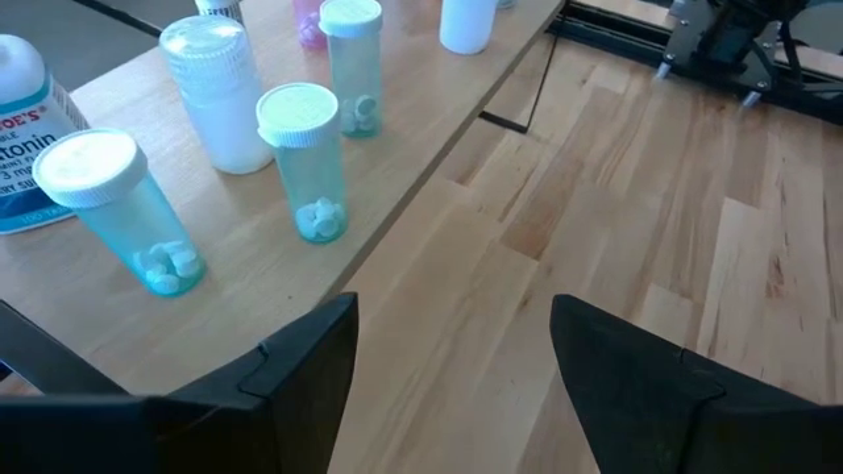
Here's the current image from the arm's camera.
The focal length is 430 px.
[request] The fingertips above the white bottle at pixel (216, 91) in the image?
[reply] no
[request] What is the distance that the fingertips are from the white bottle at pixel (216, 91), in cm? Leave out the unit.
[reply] 12.9
